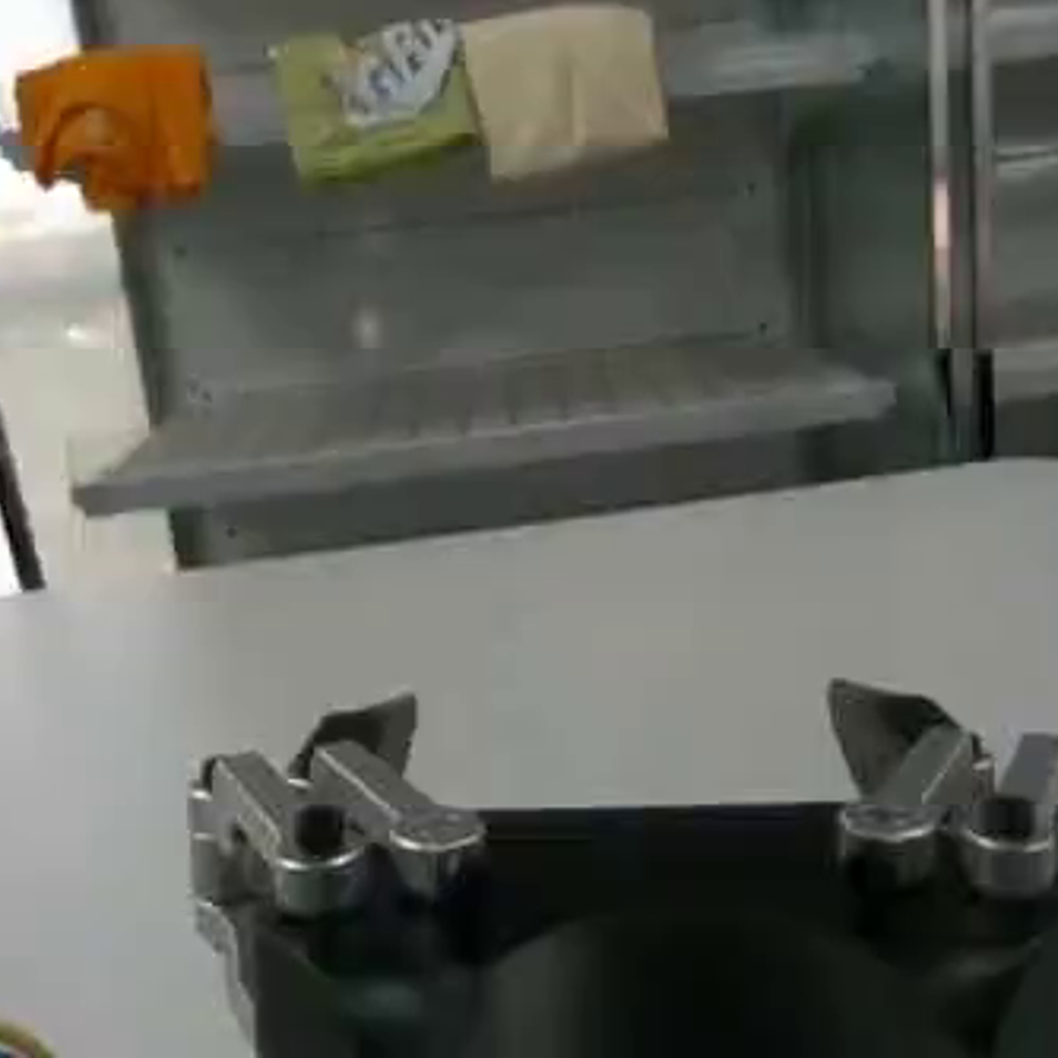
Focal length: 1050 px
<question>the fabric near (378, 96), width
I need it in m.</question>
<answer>Something like 0.180 metres.</answer>
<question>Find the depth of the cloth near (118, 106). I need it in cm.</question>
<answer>Somewhere near 102.3 centimetres.</answer>
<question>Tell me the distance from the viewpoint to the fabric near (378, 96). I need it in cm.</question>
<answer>104.9 centimetres, roughly.</answer>
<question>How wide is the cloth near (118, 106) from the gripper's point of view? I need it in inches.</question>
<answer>Around 7.3 inches across.</answer>
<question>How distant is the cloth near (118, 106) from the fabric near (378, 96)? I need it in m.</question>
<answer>About 0.252 metres apart.</answer>
